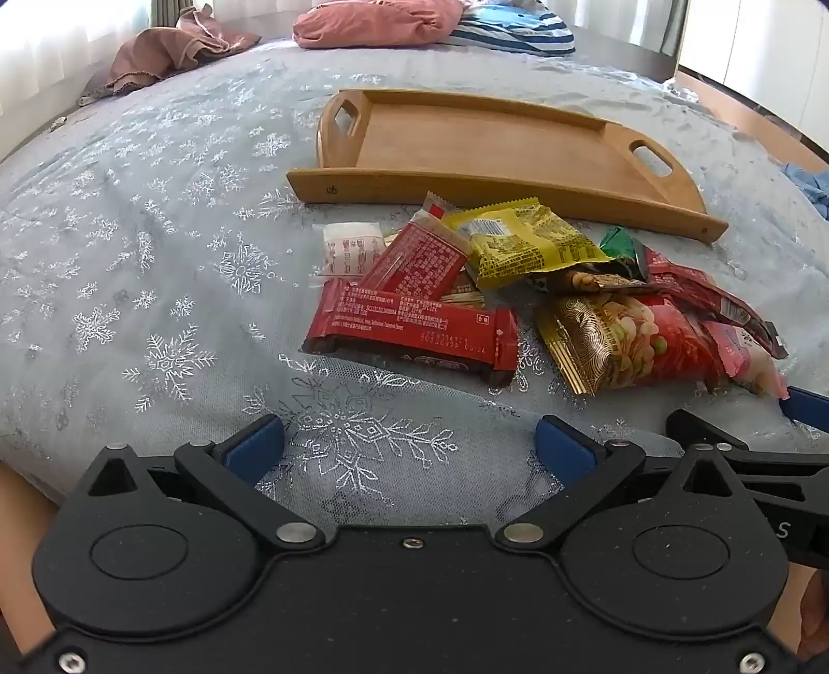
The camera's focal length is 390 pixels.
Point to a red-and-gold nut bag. 621,331
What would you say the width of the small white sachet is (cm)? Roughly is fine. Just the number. 3
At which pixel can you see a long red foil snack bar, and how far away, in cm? 414,331, 16 cm
